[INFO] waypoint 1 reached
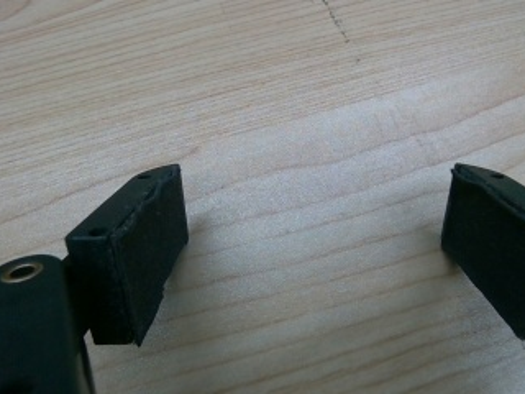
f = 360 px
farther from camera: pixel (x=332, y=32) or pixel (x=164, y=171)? pixel (x=332, y=32)
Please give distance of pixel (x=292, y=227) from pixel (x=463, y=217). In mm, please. 46
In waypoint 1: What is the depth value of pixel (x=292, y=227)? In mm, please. 106
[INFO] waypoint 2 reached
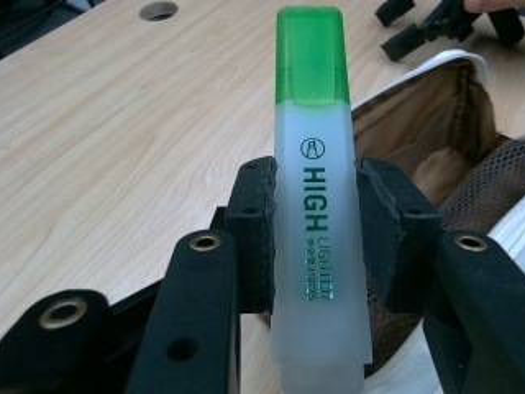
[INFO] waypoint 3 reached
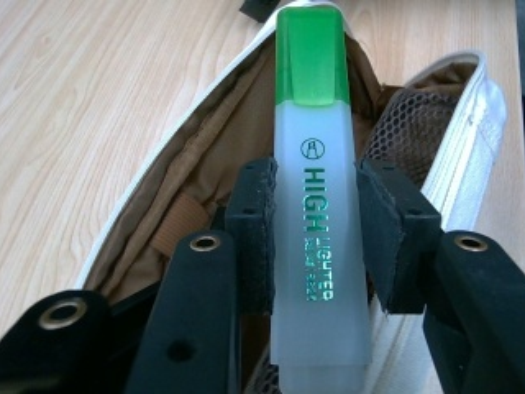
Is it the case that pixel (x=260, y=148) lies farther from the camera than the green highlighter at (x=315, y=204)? yep
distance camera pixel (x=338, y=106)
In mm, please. 124
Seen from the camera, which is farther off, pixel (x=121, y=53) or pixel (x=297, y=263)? pixel (x=121, y=53)
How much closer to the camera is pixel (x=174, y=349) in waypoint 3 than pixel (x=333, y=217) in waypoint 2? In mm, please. 48
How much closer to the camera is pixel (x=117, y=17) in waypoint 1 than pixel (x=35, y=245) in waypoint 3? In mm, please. 110
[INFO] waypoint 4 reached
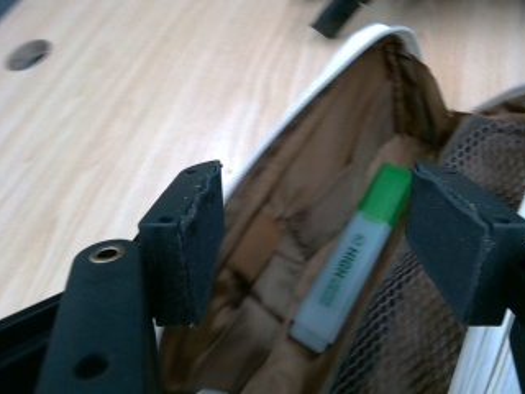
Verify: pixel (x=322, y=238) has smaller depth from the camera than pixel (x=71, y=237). yep
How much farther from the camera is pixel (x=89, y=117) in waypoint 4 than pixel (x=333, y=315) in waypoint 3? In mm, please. 238
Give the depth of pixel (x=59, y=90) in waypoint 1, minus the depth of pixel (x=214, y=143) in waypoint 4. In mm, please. -151
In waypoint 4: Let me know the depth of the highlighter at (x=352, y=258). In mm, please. 194
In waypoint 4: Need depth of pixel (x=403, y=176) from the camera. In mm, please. 209
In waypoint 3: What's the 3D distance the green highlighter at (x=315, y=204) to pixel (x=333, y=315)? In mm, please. 32
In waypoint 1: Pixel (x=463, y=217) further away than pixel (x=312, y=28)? nope
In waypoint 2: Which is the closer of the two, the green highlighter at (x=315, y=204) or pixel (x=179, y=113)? green highlighter at (x=315, y=204)
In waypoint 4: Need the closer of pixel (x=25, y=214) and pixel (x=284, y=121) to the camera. pixel (x=284, y=121)
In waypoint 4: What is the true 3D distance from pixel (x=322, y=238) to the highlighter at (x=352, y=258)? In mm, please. 20
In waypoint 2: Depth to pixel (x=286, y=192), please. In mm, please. 107
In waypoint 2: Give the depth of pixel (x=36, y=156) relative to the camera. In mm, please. 338
